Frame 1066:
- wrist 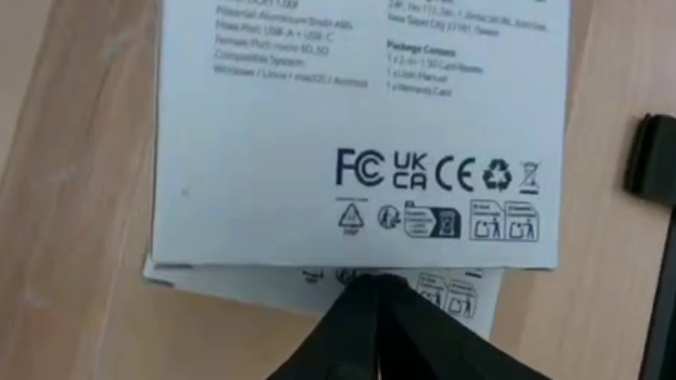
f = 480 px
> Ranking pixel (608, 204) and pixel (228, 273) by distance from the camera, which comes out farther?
pixel (608, 204)
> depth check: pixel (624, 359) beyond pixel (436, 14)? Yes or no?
yes
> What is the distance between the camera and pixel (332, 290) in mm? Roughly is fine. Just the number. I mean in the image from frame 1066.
97
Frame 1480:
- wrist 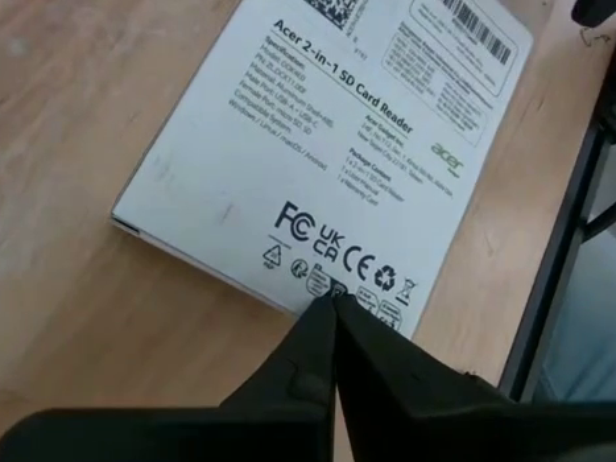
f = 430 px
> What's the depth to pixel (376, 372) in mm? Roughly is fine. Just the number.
67
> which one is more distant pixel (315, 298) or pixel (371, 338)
pixel (315, 298)
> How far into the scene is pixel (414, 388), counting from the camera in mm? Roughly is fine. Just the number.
62
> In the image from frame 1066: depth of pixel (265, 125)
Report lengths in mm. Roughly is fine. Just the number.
83
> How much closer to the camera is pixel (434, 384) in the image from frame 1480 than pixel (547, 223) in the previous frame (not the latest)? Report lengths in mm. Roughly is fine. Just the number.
32
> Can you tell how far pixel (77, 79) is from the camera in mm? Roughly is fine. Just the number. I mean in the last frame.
82
